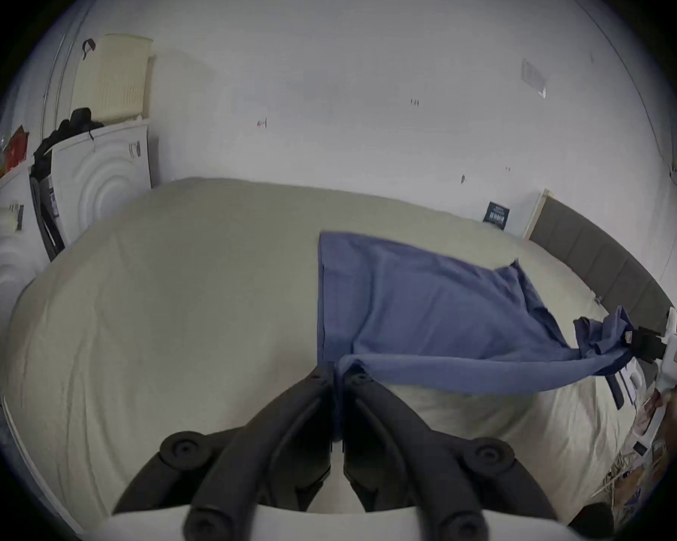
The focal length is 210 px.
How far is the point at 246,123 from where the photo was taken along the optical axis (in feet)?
2.486

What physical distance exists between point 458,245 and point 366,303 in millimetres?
439

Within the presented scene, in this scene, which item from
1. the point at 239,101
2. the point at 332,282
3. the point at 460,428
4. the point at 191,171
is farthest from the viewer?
the point at 191,171

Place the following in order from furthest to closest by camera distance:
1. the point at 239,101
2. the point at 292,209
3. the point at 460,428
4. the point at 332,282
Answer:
the point at 239,101 > the point at 292,209 > the point at 332,282 > the point at 460,428

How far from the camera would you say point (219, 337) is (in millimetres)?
227

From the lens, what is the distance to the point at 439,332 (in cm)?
28.3

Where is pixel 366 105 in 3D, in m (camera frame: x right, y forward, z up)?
(0.115, 0.731, 0.705)

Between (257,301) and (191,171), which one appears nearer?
(257,301)

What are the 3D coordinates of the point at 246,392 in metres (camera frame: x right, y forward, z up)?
(-0.095, 0.183, -0.125)

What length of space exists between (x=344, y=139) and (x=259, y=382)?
0.938 metres

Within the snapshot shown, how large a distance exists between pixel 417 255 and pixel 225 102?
1039mm

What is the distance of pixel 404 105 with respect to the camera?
0.720 m

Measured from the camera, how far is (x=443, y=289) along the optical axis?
1.186 ft

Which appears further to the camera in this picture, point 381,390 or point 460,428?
point 460,428

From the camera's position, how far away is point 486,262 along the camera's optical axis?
52.2 centimetres

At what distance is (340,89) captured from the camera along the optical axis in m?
0.691

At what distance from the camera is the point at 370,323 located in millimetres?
277

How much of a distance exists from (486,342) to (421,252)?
0.234m

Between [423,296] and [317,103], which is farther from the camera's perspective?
[317,103]

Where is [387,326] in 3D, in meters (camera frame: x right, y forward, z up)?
(0.068, 0.280, -0.077)

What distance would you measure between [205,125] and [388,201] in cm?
94.3

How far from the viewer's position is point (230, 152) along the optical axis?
2.715 feet

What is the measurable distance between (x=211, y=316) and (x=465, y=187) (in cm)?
116.8
